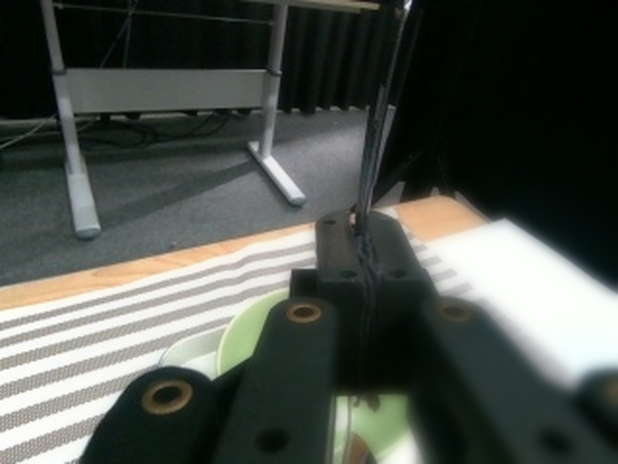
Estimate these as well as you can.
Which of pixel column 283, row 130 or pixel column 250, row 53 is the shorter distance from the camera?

Pixel column 250, row 53.

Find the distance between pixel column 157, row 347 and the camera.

1.0 feet.

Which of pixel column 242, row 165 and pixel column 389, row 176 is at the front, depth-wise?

Pixel column 389, row 176.

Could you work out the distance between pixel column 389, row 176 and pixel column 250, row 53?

2.7 feet.

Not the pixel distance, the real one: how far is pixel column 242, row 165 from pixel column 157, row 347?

5.0 feet.

